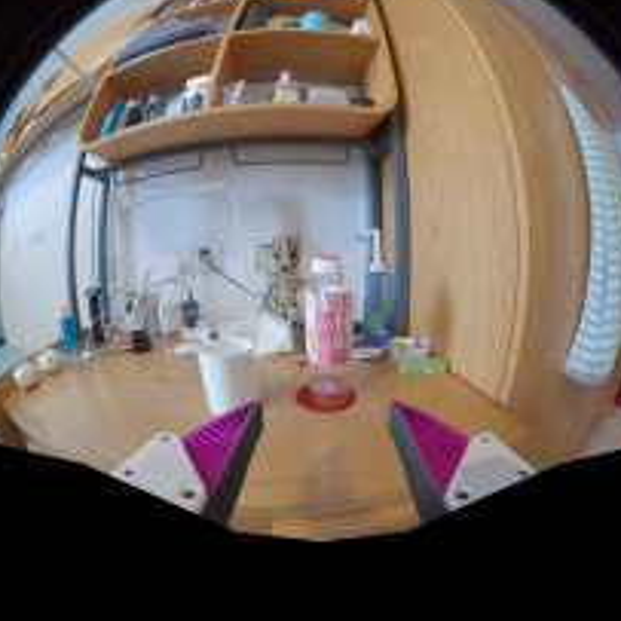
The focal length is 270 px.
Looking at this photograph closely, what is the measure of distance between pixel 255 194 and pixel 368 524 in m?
0.750

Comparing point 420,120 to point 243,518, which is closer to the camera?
point 243,518

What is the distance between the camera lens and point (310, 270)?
0.741 meters

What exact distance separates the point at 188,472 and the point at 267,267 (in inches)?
24.64

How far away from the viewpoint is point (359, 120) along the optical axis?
18.86 inches

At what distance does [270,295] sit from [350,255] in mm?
263

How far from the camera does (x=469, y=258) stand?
14.20 inches

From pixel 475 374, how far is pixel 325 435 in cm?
25.3

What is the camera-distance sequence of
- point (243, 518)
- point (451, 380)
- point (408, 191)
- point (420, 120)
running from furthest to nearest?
point (408, 191) > point (420, 120) > point (451, 380) > point (243, 518)

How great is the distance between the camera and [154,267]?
687 millimetres

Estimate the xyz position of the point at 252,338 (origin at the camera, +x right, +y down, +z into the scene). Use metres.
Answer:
(-0.119, 0.057, 0.540)

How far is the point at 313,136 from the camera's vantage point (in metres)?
0.565

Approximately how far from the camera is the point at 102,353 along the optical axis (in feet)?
1.616

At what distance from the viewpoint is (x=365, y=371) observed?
0.457 meters

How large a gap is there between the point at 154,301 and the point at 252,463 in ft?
1.722

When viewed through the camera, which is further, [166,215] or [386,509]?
[166,215]

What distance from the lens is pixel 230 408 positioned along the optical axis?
0.318 m

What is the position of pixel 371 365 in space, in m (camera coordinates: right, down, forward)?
(0.112, 0.102, 0.477)

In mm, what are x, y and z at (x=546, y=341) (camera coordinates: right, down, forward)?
(343, 50, 273)

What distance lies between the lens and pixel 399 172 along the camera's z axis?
51.7cm

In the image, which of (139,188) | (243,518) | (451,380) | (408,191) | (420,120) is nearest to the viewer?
(243,518)

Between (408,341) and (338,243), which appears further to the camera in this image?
(338,243)
